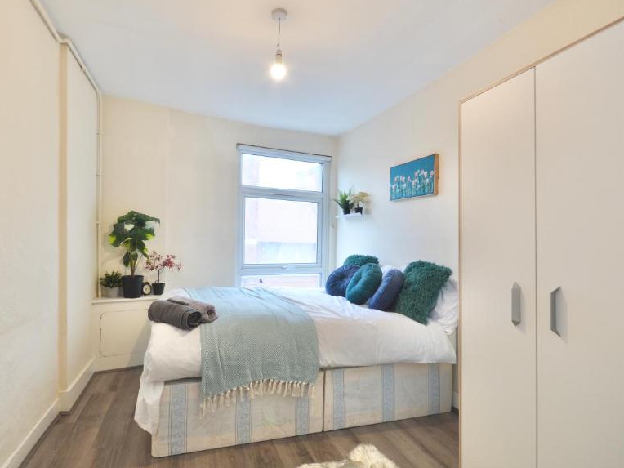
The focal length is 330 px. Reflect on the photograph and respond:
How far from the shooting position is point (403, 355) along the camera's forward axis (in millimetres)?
2277

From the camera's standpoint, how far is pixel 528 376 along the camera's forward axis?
144cm

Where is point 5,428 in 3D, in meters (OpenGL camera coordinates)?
(-1.49, -0.94, -1.45)

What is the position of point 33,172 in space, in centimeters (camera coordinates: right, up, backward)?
(-160, 35, -174)

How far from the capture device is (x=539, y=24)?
7.01 feet

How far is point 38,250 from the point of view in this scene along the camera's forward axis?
1.82 meters

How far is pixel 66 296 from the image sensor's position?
2.17 metres

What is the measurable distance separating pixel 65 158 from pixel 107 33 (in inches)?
35.8

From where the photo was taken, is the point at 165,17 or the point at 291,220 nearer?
the point at 165,17

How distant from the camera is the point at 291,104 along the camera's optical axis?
11.1 ft

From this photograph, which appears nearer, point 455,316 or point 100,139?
point 455,316

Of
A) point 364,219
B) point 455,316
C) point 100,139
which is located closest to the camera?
point 455,316

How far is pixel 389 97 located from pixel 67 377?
356 cm

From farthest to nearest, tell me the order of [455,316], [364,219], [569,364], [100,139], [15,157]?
[364,219]
[100,139]
[455,316]
[15,157]
[569,364]

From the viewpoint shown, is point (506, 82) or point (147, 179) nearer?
point (506, 82)

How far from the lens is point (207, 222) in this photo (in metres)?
3.71

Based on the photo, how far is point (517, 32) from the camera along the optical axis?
7.44 feet

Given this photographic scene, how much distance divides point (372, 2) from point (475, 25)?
0.73 metres

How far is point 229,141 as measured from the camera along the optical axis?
3841mm

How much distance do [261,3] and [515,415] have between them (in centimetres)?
246

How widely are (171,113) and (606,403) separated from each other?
3.89 meters

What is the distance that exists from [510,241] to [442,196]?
137cm

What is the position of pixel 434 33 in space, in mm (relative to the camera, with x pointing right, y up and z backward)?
(791, 1325, -2291)
